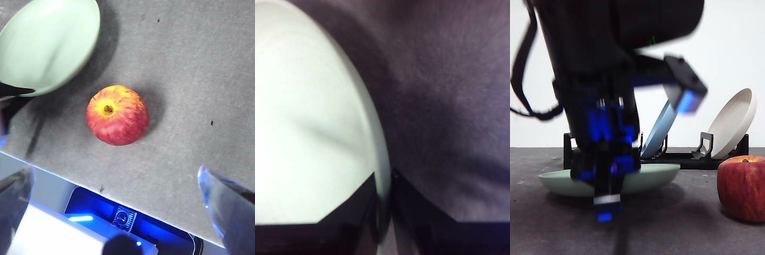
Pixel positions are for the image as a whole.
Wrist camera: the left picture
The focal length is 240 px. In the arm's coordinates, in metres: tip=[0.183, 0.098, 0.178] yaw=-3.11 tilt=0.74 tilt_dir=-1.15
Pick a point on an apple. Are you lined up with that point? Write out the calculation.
Apple: at (117, 114)
Going straight down, the gripper lands at: (163, 188)
Error right in the image ≈ -0.036 m
Error up in the image ≈ 0.074 m
Image right, in the arm's axes = (cos(yaw), sin(yaw)) = (cos(-3.11), sin(-3.11)) = (-1.000, -0.032)
Image up, in the arm's axes = (-sin(yaw), cos(yaw)) = (0.032, -1.000)
Move = error right × image right + error up × image up = -0.036 × (-1.000, -0.032) + 0.074 × (0.032, -1.000) = (0.038, -0.073) m
Target = tip + move = (0.183, 0.098) + (0.038, -0.073) = (0.221, 0.025) m
Length of the move = √(0.038² + (-0.073)²) = 0.082 m
Lined up (within 0.02 m)? 0.082 ≥ 0.02, so no
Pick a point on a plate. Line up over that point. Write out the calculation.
Plate: at (45, 45)
Going straight down, the gripper lands at: (163, 188)
Error right in the image ≈ -0.187 m
Error up in the image ≈ 0.235 m
Image right, in the arm's axes = (cos(yaw), sin(yaw)) = (cos(-3.11), sin(-3.11)) = (-1.000, -0.032)
Image up, in the arm's axes = (-sin(yaw), cos(yaw)) = (0.032, -1.000)
Move = error right × image right + error up × image up = -0.187 × (-1.000, -0.032) + 0.235 × (0.032, -1.000) = (0.195, -0.229) m
Target = tip + move = (0.183, 0.098) + (0.195, -0.229) = (0.378, -0.131) m
Length of the move = √(0.195² + (-0.229)²) = 0.301 m
Lined up to begin with (within 0.02 m)? 0.301 ≥ 0.02, so no
